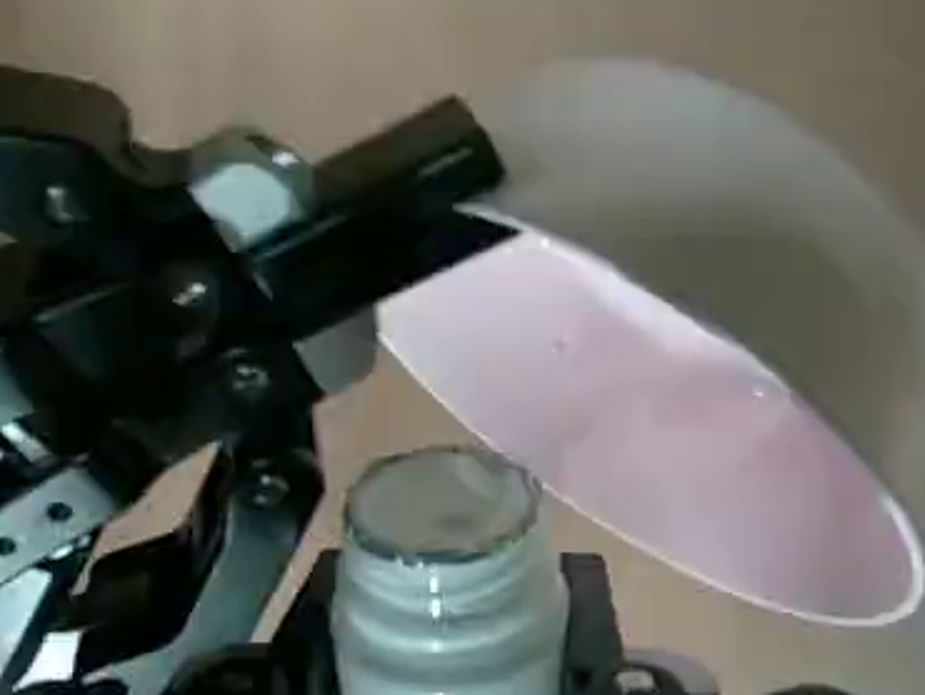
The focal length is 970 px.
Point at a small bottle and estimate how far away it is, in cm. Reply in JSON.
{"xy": [448, 683], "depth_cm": 11.6}
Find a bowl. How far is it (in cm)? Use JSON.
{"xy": [676, 451], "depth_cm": 22.7}
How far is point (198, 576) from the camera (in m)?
0.15
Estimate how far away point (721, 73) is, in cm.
31.1
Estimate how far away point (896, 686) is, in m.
0.36
